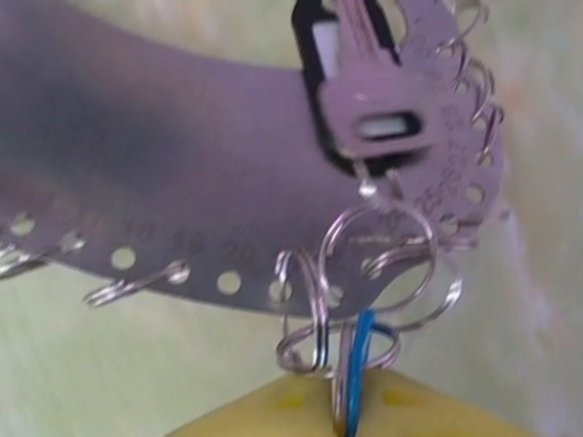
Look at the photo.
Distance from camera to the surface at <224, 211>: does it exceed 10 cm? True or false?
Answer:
true
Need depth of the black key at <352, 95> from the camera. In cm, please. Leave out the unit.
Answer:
15.2
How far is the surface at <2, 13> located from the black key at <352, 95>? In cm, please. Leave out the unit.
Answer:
8.4
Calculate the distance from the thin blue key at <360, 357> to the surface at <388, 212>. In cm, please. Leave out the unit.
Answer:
7.0
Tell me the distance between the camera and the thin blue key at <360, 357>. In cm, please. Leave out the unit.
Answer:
8.4
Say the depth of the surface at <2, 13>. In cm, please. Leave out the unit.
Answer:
14.2
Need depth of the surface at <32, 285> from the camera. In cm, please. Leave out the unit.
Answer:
14.6
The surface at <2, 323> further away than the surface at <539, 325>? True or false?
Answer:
false
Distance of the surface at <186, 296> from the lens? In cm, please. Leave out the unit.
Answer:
14.7
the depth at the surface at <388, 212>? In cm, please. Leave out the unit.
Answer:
15.0
